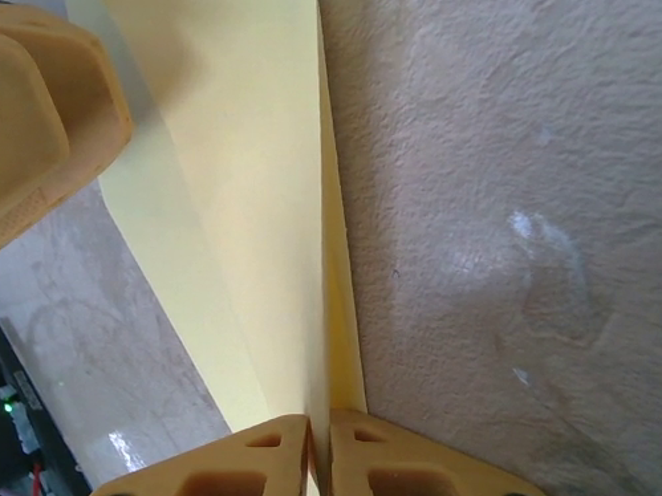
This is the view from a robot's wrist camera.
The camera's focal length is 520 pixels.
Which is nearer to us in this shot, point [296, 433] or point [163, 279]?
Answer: Point [296, 433].
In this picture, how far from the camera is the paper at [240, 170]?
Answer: 90 mm.
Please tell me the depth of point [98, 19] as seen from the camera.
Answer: 118 mm.
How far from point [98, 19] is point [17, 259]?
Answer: 207 mm.
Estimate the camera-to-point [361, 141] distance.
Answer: 71 mm.
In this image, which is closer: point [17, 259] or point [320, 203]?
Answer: Point [320, 203].
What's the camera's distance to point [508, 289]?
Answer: 61 mm.
